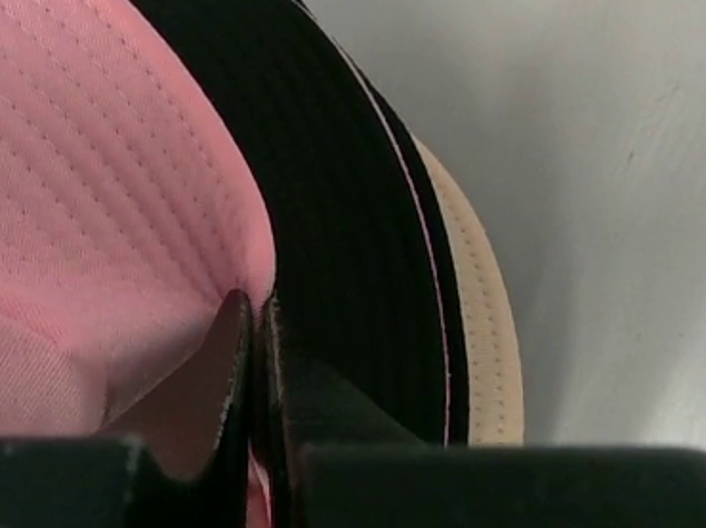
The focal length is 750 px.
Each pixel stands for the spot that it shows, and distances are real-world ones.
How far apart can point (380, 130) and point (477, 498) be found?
5.23 inches

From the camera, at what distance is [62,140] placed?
148 millimetres

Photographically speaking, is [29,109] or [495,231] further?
[495,231]

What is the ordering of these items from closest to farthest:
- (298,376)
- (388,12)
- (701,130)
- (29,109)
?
(298,376)
(29,109)
(701,130)
(388,12)

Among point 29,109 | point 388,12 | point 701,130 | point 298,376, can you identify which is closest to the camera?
point 298,376

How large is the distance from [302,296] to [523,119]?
4.38 inches

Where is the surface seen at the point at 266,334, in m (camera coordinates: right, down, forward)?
(-0.014, 0.011, 0.119)

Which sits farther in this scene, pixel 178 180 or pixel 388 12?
pixel 388 12

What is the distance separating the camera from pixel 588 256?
0.716ft

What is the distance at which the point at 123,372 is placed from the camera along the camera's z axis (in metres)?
0.16

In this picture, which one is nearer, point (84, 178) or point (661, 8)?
point (84, 178)

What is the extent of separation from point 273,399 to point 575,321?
147mm

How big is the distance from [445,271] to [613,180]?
0.08 meters

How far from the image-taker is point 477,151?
0.24 metres

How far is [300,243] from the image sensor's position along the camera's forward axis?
15.4cm

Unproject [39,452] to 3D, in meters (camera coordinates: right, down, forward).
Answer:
(-0.015, 0.009, 0.034)

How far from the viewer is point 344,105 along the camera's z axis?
16.4cm

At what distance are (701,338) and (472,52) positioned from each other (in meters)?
0.11

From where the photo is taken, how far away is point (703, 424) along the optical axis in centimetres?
20.1

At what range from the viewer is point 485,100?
23.7 centimetres

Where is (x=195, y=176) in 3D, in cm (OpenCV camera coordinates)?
(-3.2, -1.8, 14.9)

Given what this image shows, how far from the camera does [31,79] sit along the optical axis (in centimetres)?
14.5

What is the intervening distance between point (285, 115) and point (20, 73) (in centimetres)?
5.7
